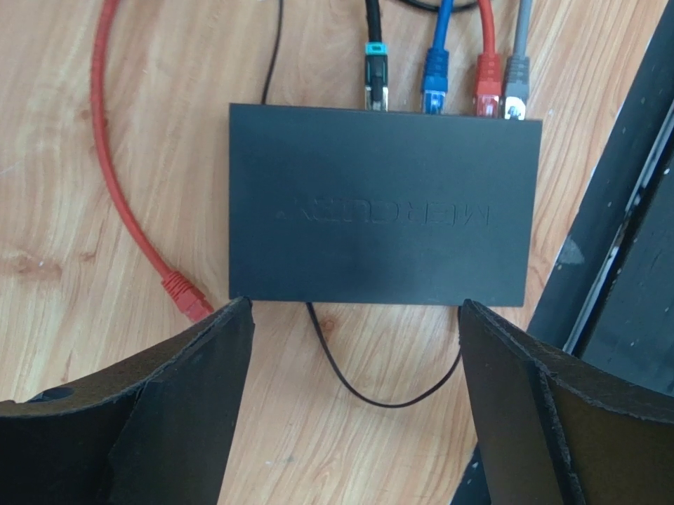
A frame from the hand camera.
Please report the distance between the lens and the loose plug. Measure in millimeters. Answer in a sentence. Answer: I'd say 255 millimetres.
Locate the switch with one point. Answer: (384, 205)
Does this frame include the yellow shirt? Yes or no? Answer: no
